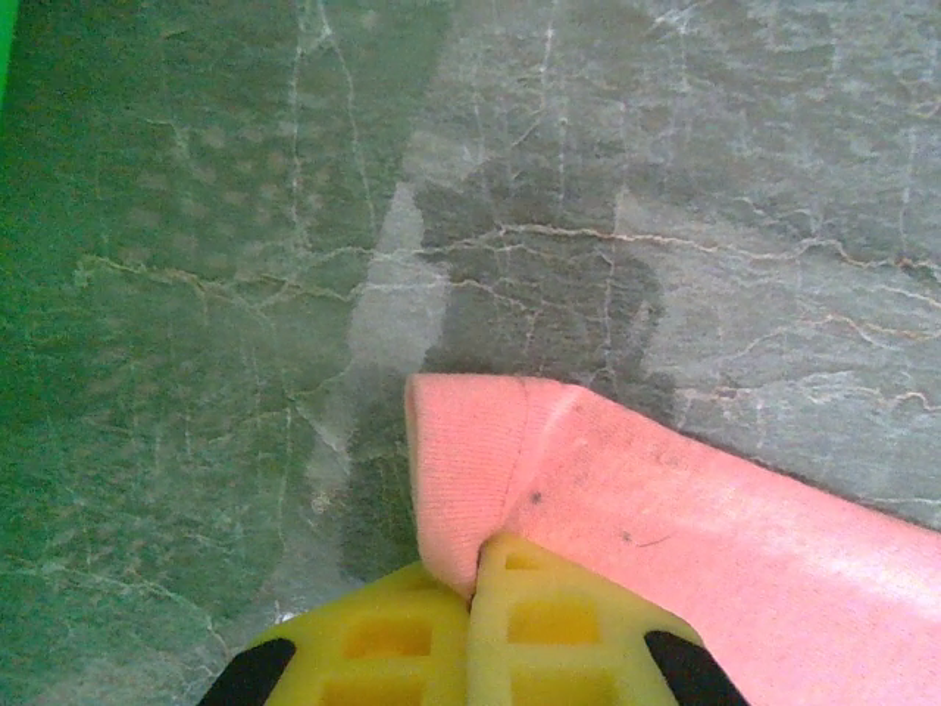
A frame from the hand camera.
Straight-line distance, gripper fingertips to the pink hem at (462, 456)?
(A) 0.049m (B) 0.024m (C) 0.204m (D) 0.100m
B

